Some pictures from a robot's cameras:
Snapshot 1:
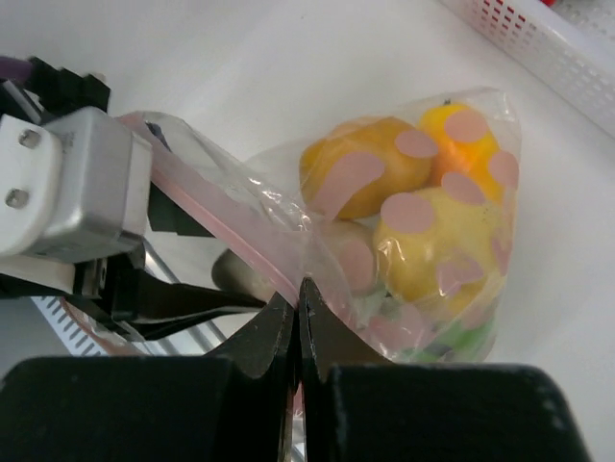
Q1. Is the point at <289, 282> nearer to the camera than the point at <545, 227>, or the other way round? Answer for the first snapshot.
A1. The point at <289, 282>.

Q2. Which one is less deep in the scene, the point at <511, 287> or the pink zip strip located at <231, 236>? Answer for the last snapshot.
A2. The pink zip strip located at <231, 236>.

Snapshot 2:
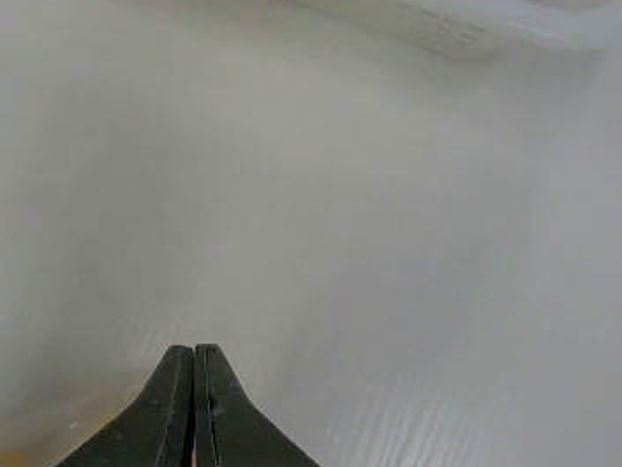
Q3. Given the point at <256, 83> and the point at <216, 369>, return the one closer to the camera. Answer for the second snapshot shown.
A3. The point at <216, 369>.

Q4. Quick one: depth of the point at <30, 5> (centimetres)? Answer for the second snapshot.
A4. 34.5 cm.

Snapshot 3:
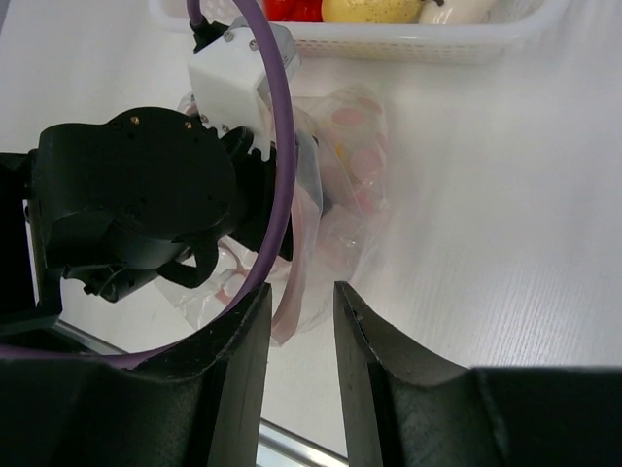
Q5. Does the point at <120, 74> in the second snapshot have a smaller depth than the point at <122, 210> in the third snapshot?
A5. No.

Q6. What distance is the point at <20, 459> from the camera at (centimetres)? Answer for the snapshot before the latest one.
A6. 30.0 cm.

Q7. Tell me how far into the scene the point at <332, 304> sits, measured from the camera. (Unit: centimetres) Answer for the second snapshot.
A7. 33.0 cm.

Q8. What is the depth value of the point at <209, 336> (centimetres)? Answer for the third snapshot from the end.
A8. 35.7 cm.

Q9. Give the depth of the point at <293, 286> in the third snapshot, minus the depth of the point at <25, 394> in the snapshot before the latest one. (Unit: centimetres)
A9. -12.5 cm.

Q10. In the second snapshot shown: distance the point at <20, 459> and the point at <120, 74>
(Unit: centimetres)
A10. 19.3 cm.

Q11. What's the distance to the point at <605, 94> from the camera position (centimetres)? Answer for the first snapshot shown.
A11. 26.6 cm.

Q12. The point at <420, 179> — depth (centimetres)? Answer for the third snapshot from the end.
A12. 21.7 cm.

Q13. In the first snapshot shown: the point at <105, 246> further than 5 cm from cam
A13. Yes.

